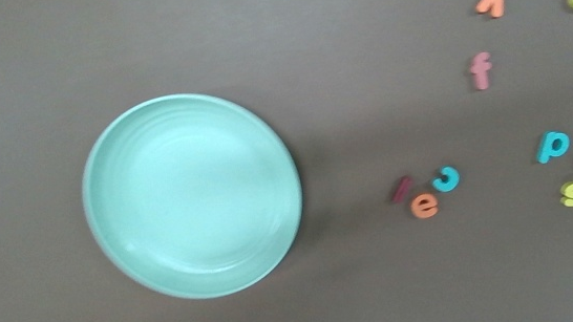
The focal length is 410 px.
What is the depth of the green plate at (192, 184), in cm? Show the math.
Actual span ≈ 19.6 cm
Edges: (83, 196), (300, 196)
Span in pixels = 300 - 83 = 217 px
Distance = focal length · actual span / span in pixels = 410 · 19.6 / 217 = 37.0 cm
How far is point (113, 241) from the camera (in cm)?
38.6
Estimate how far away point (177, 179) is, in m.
0.388
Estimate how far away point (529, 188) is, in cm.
41.1
